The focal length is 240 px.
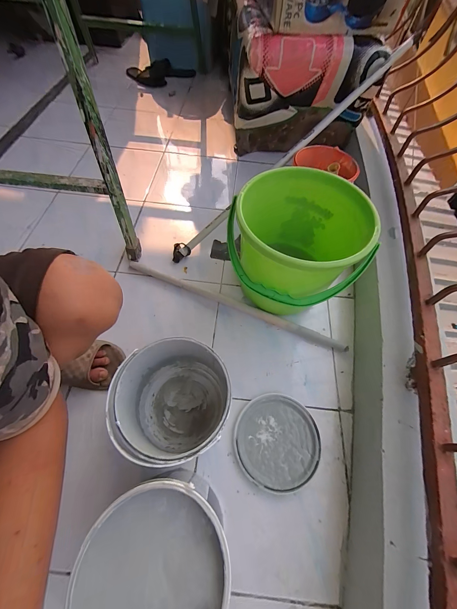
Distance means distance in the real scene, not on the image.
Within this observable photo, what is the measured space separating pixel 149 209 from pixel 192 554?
852 millimetres

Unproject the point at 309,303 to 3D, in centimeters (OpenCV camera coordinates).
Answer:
(17.1, -0.2, 50.5)

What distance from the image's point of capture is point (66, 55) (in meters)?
0.403

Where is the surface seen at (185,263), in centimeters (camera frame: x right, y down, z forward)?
(-12.7, -12.2, 70.7)

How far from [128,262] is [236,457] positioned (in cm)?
56.9

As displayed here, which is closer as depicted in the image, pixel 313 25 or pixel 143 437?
pixel 143 437

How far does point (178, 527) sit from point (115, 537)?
7.7cm

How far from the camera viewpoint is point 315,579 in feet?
1.316

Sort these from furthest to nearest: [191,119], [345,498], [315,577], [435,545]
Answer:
[191,119] → [345,498] → [315,577] → [435,545]

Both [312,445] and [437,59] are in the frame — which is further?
[437,59]

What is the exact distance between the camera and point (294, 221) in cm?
63.7

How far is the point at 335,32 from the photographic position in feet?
2.538

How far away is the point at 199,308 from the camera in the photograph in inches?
25.11

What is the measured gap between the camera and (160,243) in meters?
0.746

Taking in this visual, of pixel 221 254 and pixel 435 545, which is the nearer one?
pixel 435 545

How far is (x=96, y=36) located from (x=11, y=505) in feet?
7.035

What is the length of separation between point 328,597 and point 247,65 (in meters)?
1.341

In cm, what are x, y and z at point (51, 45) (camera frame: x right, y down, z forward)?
(-104.7, -153.7, 142.8)

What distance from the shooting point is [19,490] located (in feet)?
0.702

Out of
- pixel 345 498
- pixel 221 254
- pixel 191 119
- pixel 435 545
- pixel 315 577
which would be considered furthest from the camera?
pixel 191 119

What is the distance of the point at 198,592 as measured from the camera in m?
0.286

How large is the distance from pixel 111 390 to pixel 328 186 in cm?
60.9

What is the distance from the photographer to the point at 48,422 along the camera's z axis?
0.243 meters
